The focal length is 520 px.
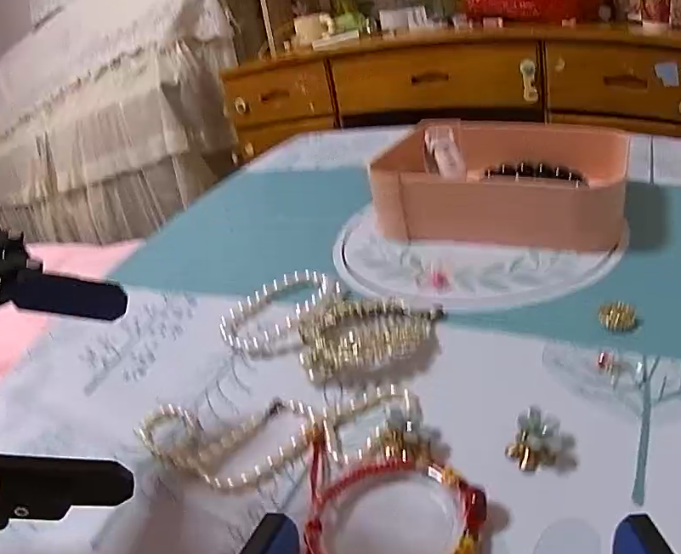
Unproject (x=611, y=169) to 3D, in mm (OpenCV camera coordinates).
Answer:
(208, -94, 369)

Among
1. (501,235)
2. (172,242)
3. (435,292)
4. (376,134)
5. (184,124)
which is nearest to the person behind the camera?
(435,292)

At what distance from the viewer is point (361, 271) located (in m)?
0.335

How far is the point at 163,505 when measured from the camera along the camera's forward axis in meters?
0.210

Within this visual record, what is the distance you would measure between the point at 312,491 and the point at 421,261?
17.8 cm

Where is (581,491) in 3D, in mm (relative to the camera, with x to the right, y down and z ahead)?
(86, 76, 161)

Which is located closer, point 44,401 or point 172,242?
point 44,401

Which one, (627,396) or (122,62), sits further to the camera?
(122,62)

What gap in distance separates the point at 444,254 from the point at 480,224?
0.030 m

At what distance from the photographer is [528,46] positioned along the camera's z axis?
3.125 feet

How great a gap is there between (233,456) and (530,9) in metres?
1.191

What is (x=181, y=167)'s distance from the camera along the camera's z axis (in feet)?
4.723

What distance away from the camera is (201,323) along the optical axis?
334 millimetres

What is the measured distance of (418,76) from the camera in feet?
3.626

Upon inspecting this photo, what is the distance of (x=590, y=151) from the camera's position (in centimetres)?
37.4

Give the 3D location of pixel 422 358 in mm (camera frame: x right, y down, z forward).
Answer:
(40, 40, 249)

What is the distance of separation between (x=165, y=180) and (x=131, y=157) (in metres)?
0.154

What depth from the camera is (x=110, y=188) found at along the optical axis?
5.299 ft

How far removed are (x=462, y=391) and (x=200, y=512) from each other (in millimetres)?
128

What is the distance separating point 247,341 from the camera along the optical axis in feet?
0.982

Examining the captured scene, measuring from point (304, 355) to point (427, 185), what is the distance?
0.136 metres

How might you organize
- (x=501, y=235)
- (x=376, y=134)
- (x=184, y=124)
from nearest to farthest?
(x=501, y=235)
(x=376, y=134)
(x=184, y=124)

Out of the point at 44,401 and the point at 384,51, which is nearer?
the point at 44,401
